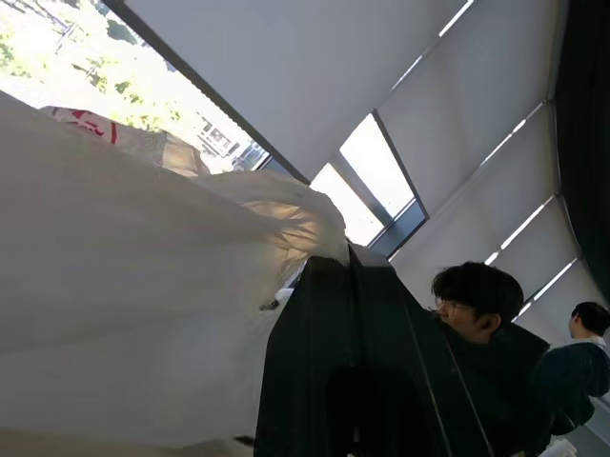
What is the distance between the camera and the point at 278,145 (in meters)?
1.34

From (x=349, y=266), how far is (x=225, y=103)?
1.11 meters

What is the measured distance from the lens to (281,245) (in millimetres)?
108

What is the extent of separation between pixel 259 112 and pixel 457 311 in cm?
83.1

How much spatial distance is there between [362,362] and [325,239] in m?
0.04

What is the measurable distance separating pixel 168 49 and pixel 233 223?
96.0cm

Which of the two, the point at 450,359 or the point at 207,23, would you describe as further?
the point at 207,23

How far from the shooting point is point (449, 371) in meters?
0.06

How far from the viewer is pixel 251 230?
107 mm

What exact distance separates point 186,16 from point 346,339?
1010mm

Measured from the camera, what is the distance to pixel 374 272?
0.08 meters

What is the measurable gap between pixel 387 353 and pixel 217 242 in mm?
62

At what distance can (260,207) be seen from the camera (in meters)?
0.10

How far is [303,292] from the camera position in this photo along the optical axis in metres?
0.08

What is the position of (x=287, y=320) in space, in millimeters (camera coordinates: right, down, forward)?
(-4, 17, 73)

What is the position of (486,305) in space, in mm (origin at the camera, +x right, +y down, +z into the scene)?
(478, 195, 1003)

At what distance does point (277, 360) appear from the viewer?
6.6 centimetres

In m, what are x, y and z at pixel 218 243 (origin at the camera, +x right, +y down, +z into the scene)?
(-0.025, 0.003, 0.109)

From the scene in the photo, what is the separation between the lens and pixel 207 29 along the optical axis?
92.3 cm
